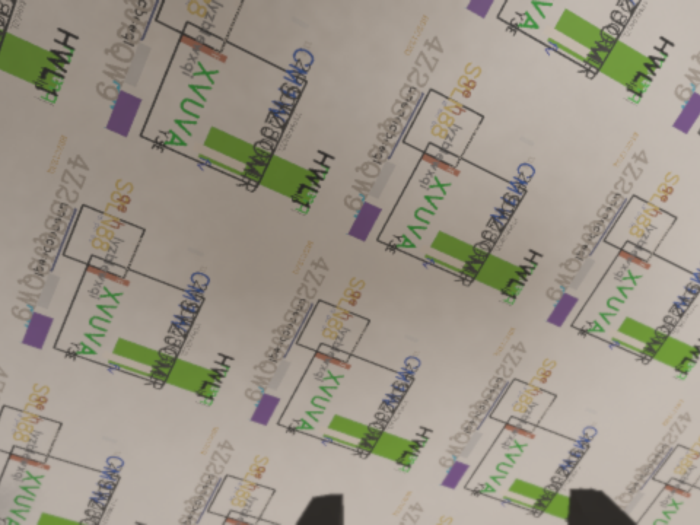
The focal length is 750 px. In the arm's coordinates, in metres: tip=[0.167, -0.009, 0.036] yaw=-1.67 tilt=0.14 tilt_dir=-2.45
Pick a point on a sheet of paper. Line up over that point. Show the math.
Sheet of paper: pixel (413, 260)
Spot straight below the gripper: (398, 290)
Gap right in the picture: about 0.003 m
Gap up in the picture: about 0.007 m
Picture right, in the arm's axes = (cos(yaw), sin(yaw)) = (cos(-1.67), sin(-1.67)) = (-0.099, -0.995)
Picture up, in the arm's axes = (-sin(yaw), cos(yaw)) = (0.995, -0.099)
Move = gap right * picture right + gap up * picture up = 0.003 * (-0.099, -0.995) + 0.007 * (0.995, -0.099) = (0.007, -0.004) m
Target = tip + move = (0.167, -0.009) + (0.007, -0.004) = (0.174, -0.013) m
Distance to move = sqrt(0.007^2 + (-0.004)^2) = 0.008 m
Lined up before the move (within 0.02 m)? 0.008 < 0.02, so yes
